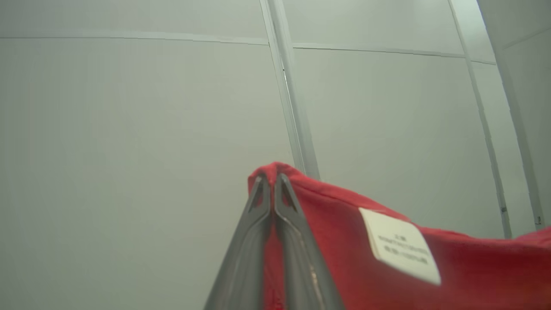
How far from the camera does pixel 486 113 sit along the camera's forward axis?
878 millimetres

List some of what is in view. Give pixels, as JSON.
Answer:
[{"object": "white label", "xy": [400, 245]}, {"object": "red garment", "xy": [473, 276]}]

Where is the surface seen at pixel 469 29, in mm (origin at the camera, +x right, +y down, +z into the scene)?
(883, -617, 905)

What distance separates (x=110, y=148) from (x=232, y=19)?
42.8 cm

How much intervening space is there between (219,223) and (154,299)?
0.638 ft

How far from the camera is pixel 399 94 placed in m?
0.723

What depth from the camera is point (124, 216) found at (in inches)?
16.26

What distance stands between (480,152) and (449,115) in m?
0.216

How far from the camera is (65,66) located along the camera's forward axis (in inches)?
15.81

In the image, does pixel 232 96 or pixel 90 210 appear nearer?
pixel 90 210

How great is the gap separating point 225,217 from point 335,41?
1.977ft

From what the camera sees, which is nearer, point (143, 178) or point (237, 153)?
point (143, 178)

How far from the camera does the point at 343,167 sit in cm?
61.2

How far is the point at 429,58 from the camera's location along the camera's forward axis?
790 mm

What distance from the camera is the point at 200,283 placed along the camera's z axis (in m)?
0.459

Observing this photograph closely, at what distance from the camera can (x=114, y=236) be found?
0.402 meters

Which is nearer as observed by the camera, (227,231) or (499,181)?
(227,231)

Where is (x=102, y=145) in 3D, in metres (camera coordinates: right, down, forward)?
(-0.343, -0.037, 0.405)
